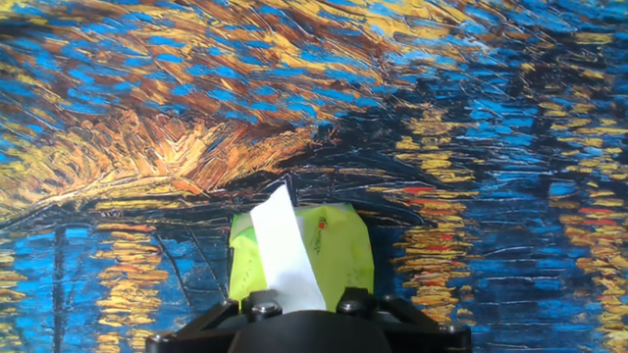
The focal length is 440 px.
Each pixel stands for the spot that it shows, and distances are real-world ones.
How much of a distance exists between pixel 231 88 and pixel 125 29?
109 millimetres

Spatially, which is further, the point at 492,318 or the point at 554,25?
the point at 554,25

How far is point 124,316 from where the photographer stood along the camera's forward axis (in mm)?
358

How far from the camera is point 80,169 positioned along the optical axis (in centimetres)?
37.7

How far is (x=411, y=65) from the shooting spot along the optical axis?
1.255 ft

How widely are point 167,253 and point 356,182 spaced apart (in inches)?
6.54

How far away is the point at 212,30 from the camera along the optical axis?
1.283 feet

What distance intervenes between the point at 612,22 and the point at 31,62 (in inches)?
19.95

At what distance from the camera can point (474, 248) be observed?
35.8 centimetres

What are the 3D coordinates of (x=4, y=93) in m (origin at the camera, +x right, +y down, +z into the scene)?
(-0.272, -0.069, 0.387)

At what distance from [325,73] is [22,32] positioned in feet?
0.879

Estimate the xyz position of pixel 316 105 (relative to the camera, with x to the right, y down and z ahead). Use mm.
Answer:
(-1, -58, 380)

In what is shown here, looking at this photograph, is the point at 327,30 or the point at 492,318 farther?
the point at 327,30

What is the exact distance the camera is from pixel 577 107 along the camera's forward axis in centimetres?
37.5

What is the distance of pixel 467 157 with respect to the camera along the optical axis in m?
0.369

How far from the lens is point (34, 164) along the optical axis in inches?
14.88

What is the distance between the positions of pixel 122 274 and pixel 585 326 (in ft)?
1.217

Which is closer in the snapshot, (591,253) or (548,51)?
(591,253)

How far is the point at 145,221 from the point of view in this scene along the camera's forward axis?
369mm

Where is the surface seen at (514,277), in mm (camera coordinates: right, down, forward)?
(157, 83, 355)

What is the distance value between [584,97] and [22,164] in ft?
1.573
